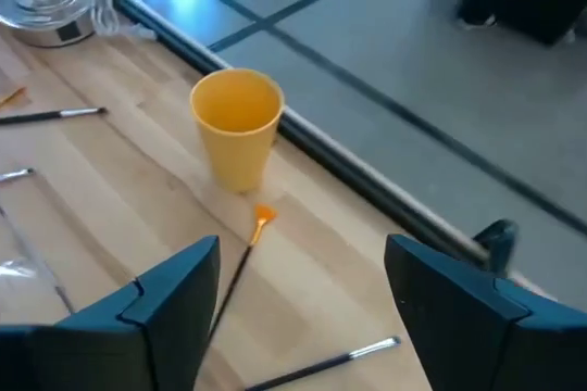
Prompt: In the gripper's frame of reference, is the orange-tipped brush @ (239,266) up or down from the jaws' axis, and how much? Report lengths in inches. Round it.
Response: It's 5 inches down.

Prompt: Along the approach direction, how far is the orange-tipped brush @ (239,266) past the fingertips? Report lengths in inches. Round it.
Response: Around 8 inches forward.

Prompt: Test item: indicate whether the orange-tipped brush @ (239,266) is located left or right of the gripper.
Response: I'm going with left.

